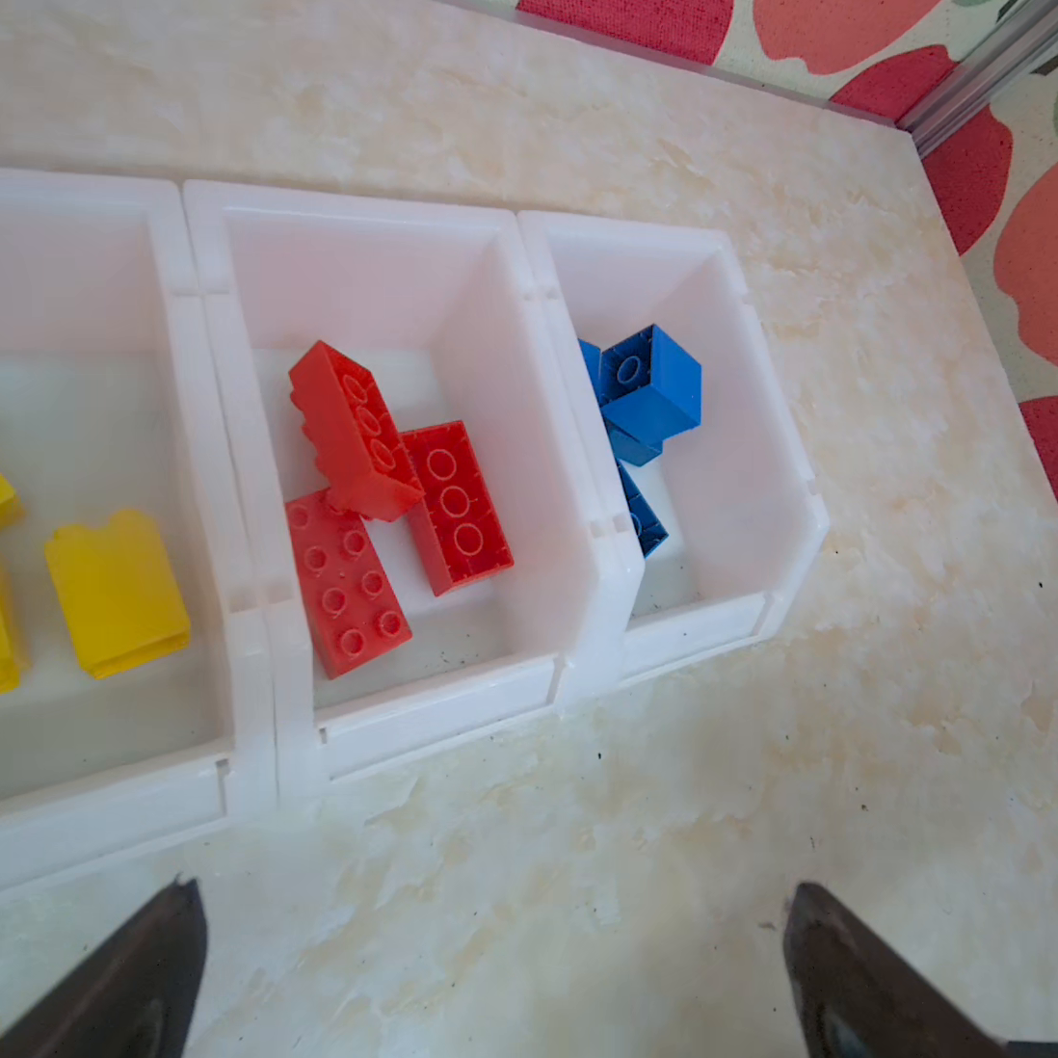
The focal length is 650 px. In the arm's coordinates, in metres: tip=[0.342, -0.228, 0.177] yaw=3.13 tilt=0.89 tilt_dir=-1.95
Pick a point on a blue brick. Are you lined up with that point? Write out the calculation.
Blue brick: pixel (651, 374)
Spot straight below the gripper: (304, 845)
Offset right in the picture ≈ 0.122 m
Offset up in the picture ≈ 0.177 m
Picture right, in the arm's axes = (cos(yaw), sin(yaw)) = (cos(3.13), sin(3.13)) = (-1.000, 0.012)
Picture up, in the arm's axes = (-sin(yaw), cos(yaw)) = (-0.012, -1.000)
Move = offset right · picture right + offset up · picture up = 0.122 · (-1.000, 0.012) + 0.177 · (-0.012, -1.000) = (-0.124, -0.176) m
Goal = tip + move = (0.342, -0.228) + (-0.124, -0.176) = (0.218, -0.404) m
Length of the move = √((-0.124)² + (-0.176)²) = 0.215 m
Lined up (within 0.02 m)? 0.215 ≥ 0.02, so no
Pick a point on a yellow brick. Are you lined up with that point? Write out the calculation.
Yellow brick: pixel (112, 570)
Spot straight below the gripper: (304, 845)
Offset right in the picture ≈ -0.072 m
Offset up in the picture ≈ 0.078 m
Picture right, in the arm's axes = (cos(yaw), sin(yaw)) = (cos(3.13), sin(3.13)) = (-1.000, 0.012)
Picture up, in the arm's axes = (-sin(yaw), cos(yaw)) = (-0.012, -1.000)
Move = offset right · picture right + offset up · picture up = -0.072 · (-1.000, 0.012) + 0.078 · (-0.012, -1.000) = (0.071, -0.079) m
Goal = tip + move = (0.342, -0.228) + (0.071, -0.079) = (0.413, -0.307) m
Length of the move = √(0.071² + (-0.079)²) = 0.106 m
Lined up (within 0.02 m)? 0.106 ≥ 0.02, so no
